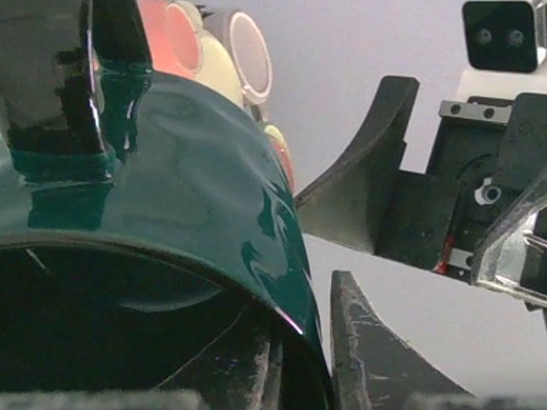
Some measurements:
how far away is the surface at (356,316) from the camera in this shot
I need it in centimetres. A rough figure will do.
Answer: 11 cm.
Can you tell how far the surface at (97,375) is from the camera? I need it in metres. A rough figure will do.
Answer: I'd estimate 0.16 m.
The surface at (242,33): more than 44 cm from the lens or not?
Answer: yes
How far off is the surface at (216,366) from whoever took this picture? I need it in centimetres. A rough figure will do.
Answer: Depth: 9 cm.
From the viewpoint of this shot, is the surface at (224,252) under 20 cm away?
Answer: yes
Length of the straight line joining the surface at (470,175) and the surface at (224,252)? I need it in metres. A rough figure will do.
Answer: They're about 0.25 m apart.
